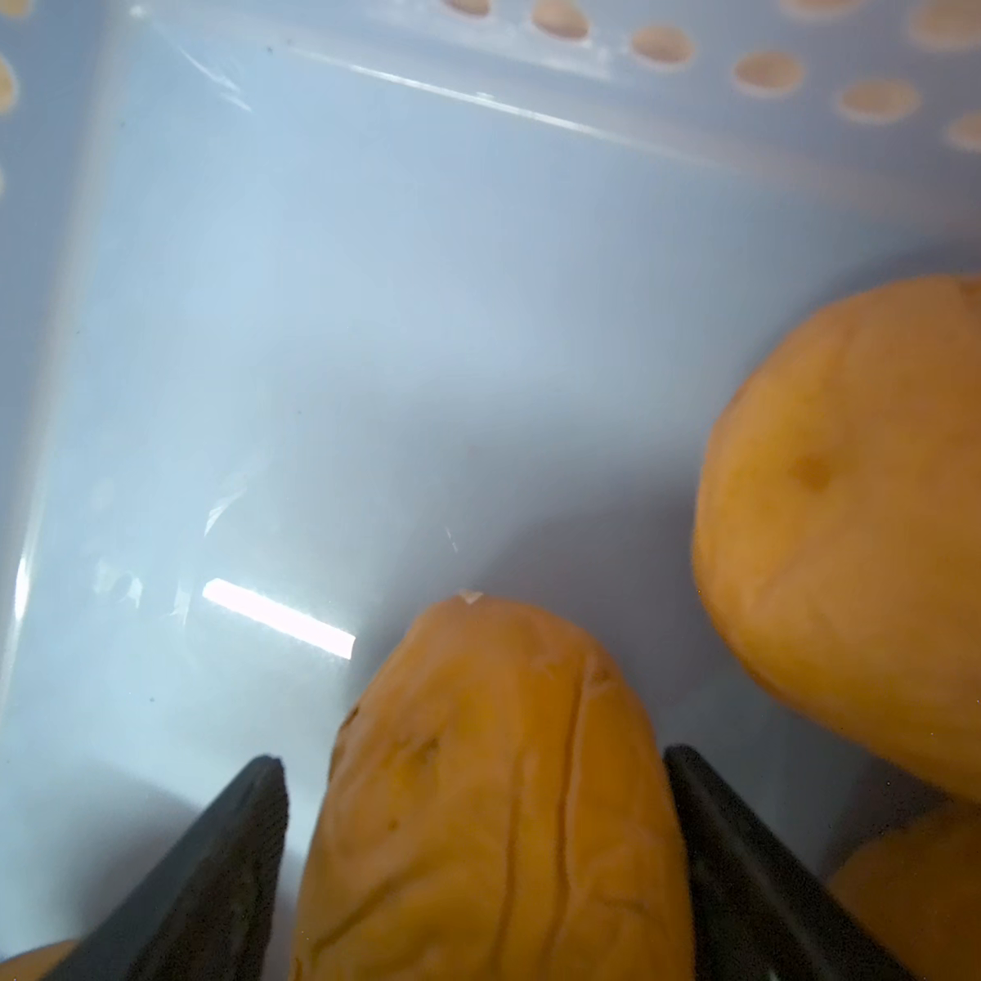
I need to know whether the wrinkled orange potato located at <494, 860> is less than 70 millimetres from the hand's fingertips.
Yes

